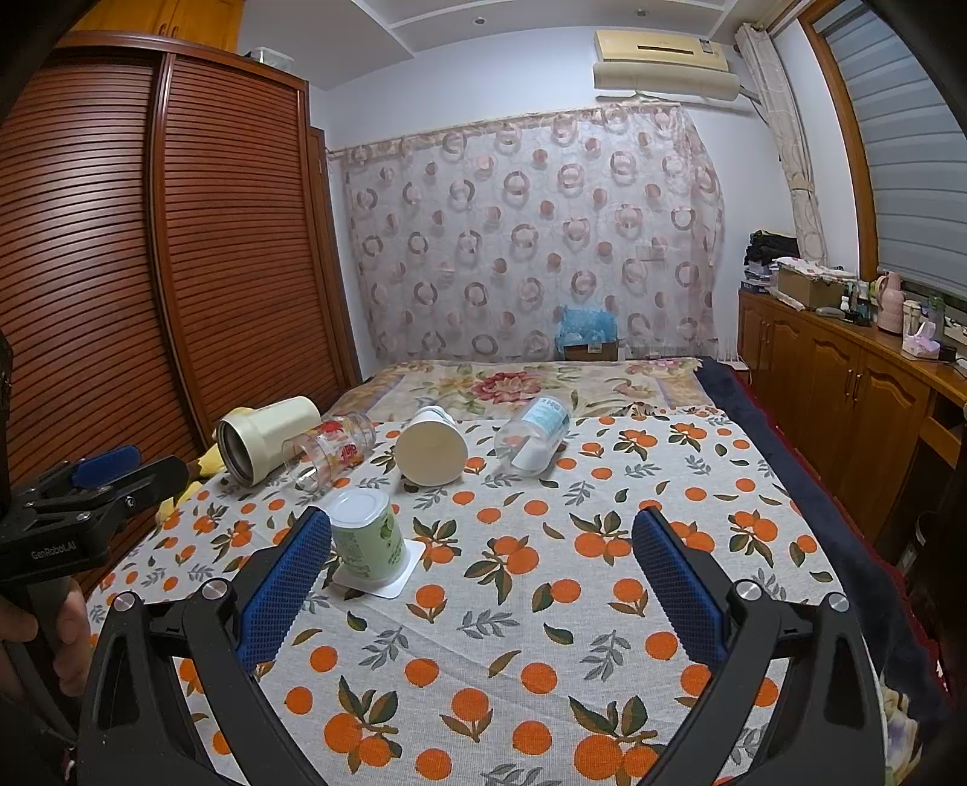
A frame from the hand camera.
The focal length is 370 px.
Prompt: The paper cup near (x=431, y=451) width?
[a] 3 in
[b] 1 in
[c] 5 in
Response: [a]

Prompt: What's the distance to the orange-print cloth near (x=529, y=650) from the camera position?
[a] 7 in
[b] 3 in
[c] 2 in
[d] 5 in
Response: [a]

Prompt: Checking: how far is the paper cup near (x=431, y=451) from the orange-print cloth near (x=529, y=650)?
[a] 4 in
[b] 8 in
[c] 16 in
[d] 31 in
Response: [b]

